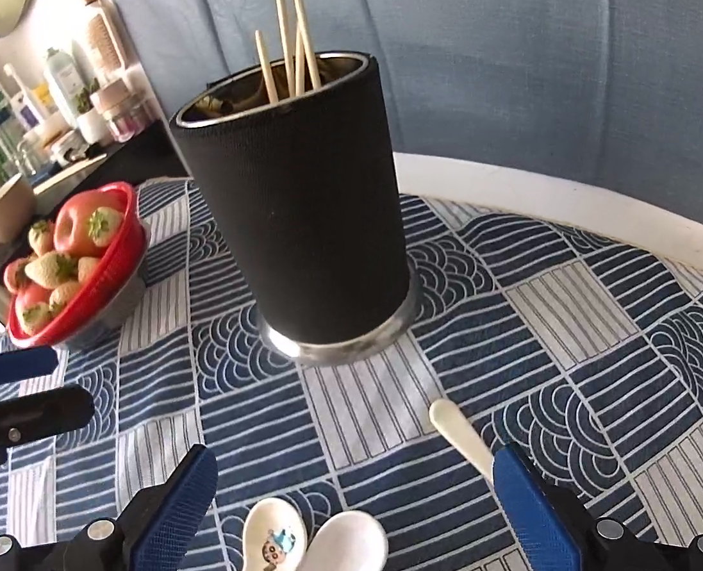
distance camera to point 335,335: 23.9 centimeters
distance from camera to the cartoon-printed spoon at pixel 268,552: 16.5 centimeters
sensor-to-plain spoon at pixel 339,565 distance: 14.6 centimeters
